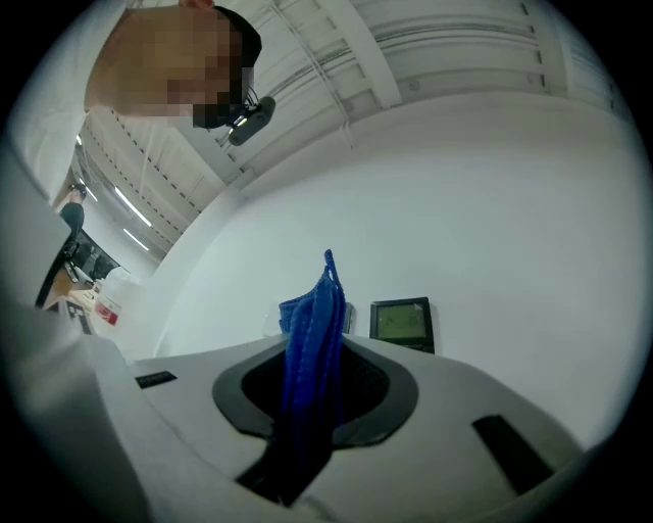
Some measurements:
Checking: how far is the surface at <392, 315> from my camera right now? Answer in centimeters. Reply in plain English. Measured from the camera, the surface at <392, 315> is 20.6 cm away.
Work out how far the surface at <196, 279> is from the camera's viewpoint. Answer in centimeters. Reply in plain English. The surface at <196, 279> lies at roughly 83.8 cm from the camera.
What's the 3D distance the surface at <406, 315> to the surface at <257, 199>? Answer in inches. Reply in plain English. From the surface at <406, 315> to the surface at <257, 199> it is 48.6 in.
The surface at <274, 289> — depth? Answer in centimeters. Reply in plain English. The surface at <274, 289> has a depth from the camera of 40.1 cm.
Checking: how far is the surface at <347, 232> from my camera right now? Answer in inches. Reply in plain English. From the viewpoint of this photo, the surface at <347, 232> is 15.1 in away.
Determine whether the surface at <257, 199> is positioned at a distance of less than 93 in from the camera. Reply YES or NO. YES
